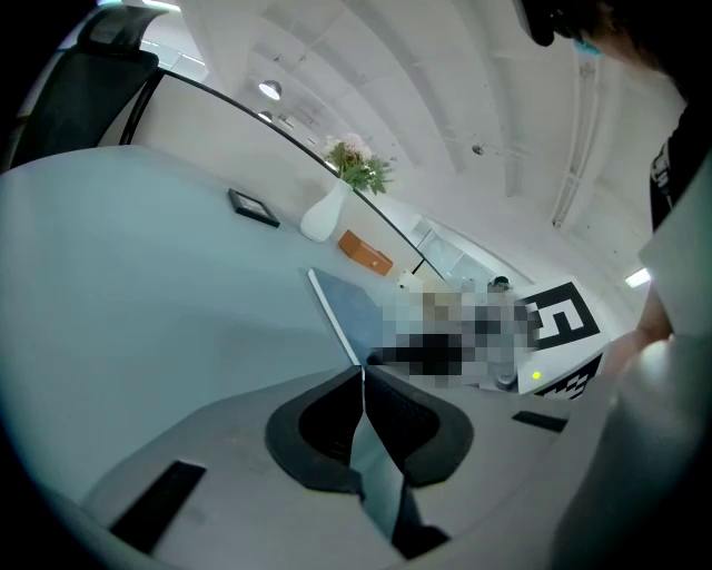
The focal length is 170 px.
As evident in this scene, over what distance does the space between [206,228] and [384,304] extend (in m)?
0.394

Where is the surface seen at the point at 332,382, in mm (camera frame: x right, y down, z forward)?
(-14, 52, 81)

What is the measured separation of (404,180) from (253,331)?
17.789 ft

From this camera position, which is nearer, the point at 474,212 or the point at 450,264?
the point at 474,212

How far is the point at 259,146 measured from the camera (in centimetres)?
41.9

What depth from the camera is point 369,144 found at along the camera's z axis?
13.560 ft

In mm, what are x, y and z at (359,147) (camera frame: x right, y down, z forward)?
(1, -366, 378)

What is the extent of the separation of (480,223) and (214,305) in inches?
169.33

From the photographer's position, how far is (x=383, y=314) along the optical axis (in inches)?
13.51

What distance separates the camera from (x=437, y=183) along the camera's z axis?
3.778m

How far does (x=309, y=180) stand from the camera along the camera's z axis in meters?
0.581

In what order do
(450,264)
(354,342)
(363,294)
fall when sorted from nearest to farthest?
1. (354,342)
2. (363,294)
3. (450,264)

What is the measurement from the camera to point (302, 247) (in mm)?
388

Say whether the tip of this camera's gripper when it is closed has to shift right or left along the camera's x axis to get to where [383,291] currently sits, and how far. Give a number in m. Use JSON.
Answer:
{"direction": "right", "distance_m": 0.071}

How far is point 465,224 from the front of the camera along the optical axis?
10.887 feet

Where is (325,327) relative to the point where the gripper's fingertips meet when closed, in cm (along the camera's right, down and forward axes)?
(-5.0, 0.0, 9.1)

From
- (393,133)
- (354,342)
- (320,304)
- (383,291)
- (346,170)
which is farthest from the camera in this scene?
(393,133)

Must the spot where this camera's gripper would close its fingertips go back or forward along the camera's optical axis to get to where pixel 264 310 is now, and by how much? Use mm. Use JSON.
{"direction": "forward", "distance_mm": 47}

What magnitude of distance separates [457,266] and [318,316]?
204.45 inches

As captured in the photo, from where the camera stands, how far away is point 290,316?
0.583 feet

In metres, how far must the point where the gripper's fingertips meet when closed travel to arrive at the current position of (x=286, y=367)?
0.071

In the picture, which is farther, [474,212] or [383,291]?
[474,212]

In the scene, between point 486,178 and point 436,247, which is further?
point 436,247

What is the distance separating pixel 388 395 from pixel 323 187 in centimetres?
73.0

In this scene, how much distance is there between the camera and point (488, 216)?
9.856 feet

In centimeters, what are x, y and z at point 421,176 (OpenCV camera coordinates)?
(171.1, -300.7, 407.4)

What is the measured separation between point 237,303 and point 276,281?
7.6 cm
